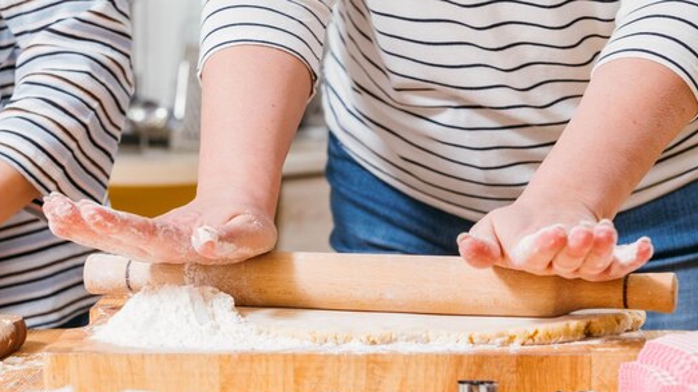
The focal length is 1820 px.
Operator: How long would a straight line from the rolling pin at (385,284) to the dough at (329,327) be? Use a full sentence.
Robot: The estimated distance from the dough at (329,327) to the rolling pin at (385,284) is 0.06 meters.
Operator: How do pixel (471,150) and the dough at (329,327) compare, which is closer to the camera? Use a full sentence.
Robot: Looking at pixel (471,150) and the dough at (329,327), the camera sits closer to the dough at (329,327).
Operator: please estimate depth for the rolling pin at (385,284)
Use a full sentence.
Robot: The distance from the camera to the rolling pin at (385,284) is 1.30 meters.
